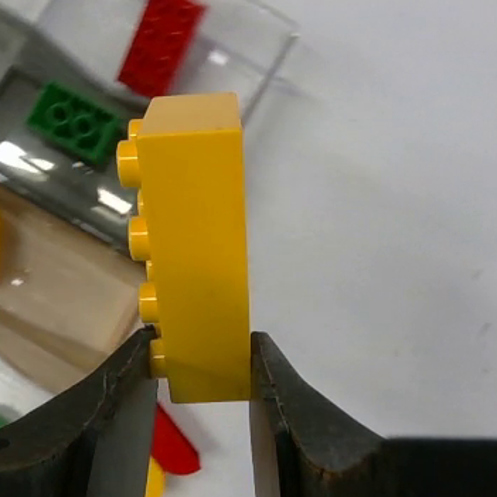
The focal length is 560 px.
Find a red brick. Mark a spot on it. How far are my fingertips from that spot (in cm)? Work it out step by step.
Where the fingertips would meet: pixel (202, 344), depth ≈ 14.9 cm
Red brick: pixel (159, 37), depth ≈ 32.8 cm
Ahead = object depth − fingertip depth = 32.8 − 14.9 = 17.9 cm
Right of the fingertips ≈ -3.2 cm
Down from the fingertips ≈ -15.9 cm
Total distance = √(ahead² + right² + down²) = √(17.9² + (-3.2)² + (-15.9)²) = 24.2 cm
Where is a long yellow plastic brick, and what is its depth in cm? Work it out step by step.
Location: (191, 237)
Opposite edges: (131, 251), (247, 246)
Size in pixels = √((247 − 131)² + (251 − 246)²) = 116 px
Actual size ≈ 2.4 cm
Distance from the camera = focal length × actual size / size in pixels = 560 × 2.4 / 116 = 11.6 cm
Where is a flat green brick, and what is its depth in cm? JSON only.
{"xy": [74, 119], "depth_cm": 33.8}
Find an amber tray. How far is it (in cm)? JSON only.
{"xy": [77, 313], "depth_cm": 35.5}
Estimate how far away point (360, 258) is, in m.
0.374
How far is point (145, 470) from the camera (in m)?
0.127
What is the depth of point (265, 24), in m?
0.376
